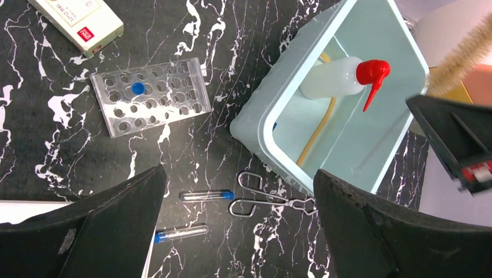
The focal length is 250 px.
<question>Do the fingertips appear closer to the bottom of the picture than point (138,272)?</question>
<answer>No.</answer>
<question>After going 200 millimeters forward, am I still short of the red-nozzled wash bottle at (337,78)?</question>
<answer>yes</answer>
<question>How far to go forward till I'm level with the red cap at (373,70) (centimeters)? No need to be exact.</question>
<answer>That'd be 21 centimeters.</answer>
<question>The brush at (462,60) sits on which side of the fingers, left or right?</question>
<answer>It's right for the brush at (462,60).</answer>
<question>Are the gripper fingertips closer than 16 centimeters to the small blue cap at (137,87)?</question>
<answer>no</answer>
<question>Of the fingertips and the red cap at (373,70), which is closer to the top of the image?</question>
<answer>The red cap at (373,70) is closer to the top edge than the fingertips.</answer>
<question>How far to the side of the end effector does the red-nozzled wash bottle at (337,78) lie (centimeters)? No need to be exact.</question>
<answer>It's 15 centimeters to the right.</answer>
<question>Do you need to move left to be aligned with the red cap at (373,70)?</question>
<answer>no</answer>
